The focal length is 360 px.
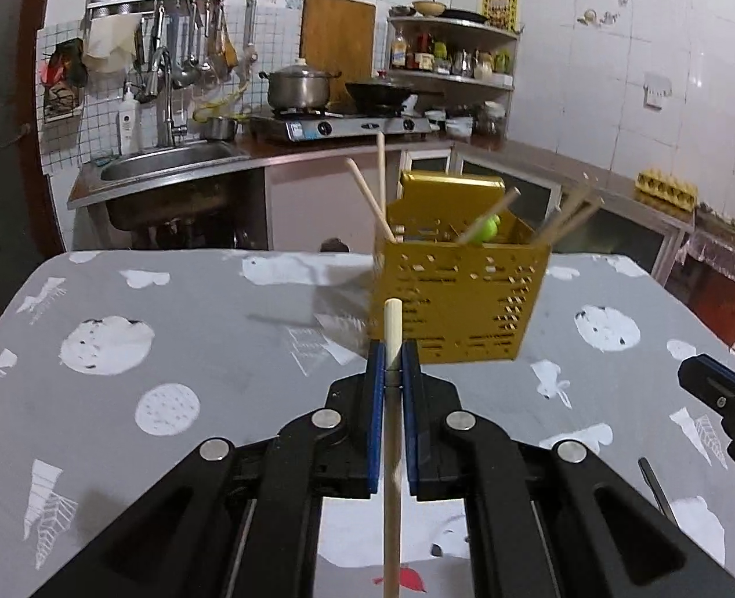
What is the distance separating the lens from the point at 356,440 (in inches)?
3.03

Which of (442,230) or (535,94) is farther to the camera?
(535,94)

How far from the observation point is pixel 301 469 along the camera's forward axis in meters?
0.065

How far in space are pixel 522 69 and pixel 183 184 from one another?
5.917ft

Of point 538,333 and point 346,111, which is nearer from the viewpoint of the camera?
point 538,333

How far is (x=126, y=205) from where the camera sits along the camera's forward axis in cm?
85.7

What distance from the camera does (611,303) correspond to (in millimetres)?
436

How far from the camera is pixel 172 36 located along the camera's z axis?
3.108 feet

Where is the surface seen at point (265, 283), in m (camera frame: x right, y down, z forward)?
(-0.125, -0.018, 0.428)

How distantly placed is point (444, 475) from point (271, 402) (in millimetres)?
250

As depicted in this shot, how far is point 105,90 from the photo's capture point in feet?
3.048

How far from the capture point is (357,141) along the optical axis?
1.227 m

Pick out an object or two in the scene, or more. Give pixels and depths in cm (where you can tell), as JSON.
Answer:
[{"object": "steel sink", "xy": [172, 166]}, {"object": "grey patterned table", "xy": [160, 311], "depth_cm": 36.6}, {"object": "thin dark rod", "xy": [656, 491], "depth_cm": 19.8}, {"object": "perforated gold utensil holder", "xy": [462, 299], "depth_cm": 30.4}, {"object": "pot", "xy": [299, 87], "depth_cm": 111.4}, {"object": "pale wooden chopstick", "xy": [392, 474], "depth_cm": 11.0}]

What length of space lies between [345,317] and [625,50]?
1.864 metres

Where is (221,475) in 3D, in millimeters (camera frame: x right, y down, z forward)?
(-30, 36, 62)

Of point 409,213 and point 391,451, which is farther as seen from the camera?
point 409,213

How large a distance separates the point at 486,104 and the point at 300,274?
1.772 m

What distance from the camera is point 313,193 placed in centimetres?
121.8
